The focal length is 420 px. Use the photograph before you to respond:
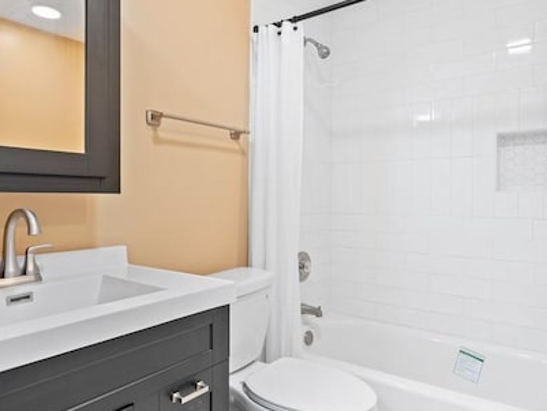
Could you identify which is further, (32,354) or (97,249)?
(97,249)

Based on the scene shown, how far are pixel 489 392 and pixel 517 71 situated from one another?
5.46 feet

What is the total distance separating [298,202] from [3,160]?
118 cm

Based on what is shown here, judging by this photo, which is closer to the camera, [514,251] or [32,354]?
[32,354]

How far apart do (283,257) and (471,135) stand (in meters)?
1.26

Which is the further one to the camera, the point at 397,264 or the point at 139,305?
the point at 397,264

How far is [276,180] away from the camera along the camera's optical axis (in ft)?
6.43

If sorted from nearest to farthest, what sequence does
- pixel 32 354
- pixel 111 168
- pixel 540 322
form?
1. pixel 32 354
2. pixel 111 168
3. pixel 540 322

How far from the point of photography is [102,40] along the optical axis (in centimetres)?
132

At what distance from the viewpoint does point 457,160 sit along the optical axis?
7.57 feet

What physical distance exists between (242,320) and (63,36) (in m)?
1.14

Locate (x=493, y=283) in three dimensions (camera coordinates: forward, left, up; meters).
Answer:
(2.20, -1.18, -0.42)

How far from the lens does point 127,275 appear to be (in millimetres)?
1367

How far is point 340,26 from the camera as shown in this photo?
2728mm

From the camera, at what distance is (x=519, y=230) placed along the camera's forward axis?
6.98ft

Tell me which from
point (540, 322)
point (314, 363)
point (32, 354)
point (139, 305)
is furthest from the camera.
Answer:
point (540, 322)

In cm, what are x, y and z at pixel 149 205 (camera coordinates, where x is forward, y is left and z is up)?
(162, 47, 0)

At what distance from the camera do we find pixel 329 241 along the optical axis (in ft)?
9.11

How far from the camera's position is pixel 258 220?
201 cm

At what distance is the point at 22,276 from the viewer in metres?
1.17

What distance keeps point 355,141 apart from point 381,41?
63cm

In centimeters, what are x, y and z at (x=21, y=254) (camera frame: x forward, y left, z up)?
(125, 74, -14)

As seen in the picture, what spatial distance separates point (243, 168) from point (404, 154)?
105cm
